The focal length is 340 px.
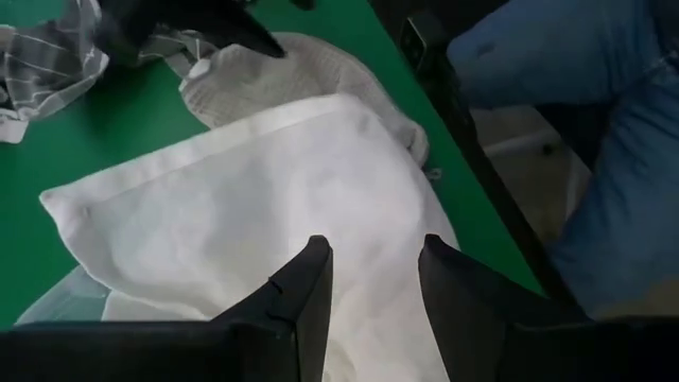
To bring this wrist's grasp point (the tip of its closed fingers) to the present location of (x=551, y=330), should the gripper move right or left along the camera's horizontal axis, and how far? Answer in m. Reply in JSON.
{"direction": "right", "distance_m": 0.020}

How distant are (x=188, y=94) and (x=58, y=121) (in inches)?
5.81

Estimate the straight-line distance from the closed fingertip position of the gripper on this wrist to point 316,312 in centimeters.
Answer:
3.9

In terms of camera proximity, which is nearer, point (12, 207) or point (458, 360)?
point (458, 360)

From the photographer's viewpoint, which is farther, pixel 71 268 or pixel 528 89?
pixel 528 89

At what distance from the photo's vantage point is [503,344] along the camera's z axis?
0.06 meters

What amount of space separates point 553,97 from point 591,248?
30.1cm

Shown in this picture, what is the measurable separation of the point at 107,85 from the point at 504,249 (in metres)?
0.45

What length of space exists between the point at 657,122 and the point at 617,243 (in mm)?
210

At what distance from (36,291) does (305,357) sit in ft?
1.26

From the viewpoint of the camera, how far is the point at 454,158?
33.4 cm

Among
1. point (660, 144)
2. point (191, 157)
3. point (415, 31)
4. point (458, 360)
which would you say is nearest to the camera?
point (458, 360)

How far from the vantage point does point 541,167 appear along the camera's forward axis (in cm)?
119.8

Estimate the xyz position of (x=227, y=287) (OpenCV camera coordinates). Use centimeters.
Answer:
(-5.4, 4.3, 16.0)

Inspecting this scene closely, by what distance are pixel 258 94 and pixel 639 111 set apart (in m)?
0.65

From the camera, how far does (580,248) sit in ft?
2.01

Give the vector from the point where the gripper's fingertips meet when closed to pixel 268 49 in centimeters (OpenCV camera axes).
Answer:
(-6.3, -12.3, 13.6)

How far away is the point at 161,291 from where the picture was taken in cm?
15.8

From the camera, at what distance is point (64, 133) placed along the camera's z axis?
366 millimetres

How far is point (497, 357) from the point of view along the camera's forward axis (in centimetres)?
6.2

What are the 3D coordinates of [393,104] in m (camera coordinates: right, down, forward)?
(0.049, -0.088, 0.337)

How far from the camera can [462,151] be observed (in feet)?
1.10

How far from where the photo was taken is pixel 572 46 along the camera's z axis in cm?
61.3

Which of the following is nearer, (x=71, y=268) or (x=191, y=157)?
(x=191, y=157)

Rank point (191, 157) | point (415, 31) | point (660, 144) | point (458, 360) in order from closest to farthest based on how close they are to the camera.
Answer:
1. point (458, 360)
2. point (191, 157)
3. point (415, 31)
4. point (660, 144)

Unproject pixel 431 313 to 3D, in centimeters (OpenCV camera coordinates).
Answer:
(2.4, 3.3, 9.4)

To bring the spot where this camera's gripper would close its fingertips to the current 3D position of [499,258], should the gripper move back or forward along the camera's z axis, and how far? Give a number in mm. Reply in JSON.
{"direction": "forward", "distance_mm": 195}
